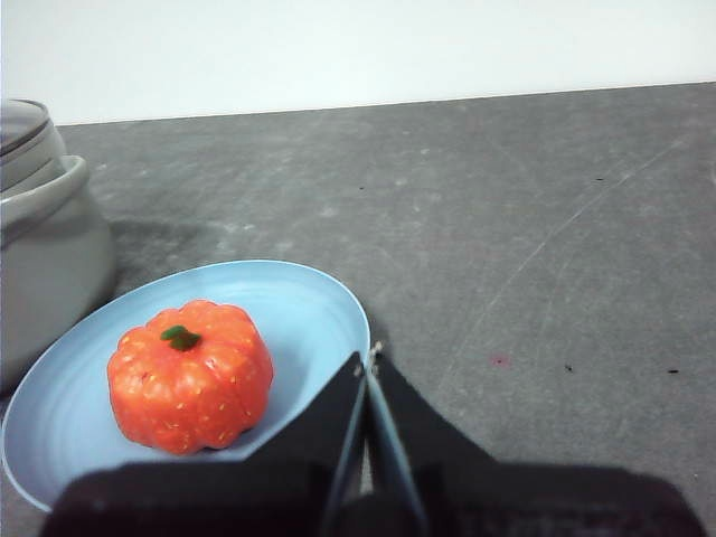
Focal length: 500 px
depth at pixel 3,50: 77.8 centimetres.
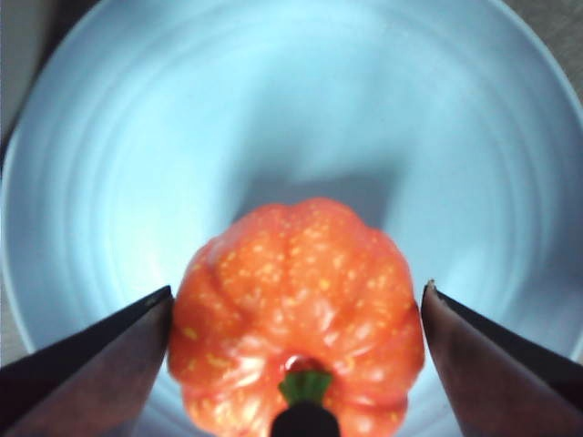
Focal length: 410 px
depth at the pumpkin at 296,309: 10.7 centimetres.
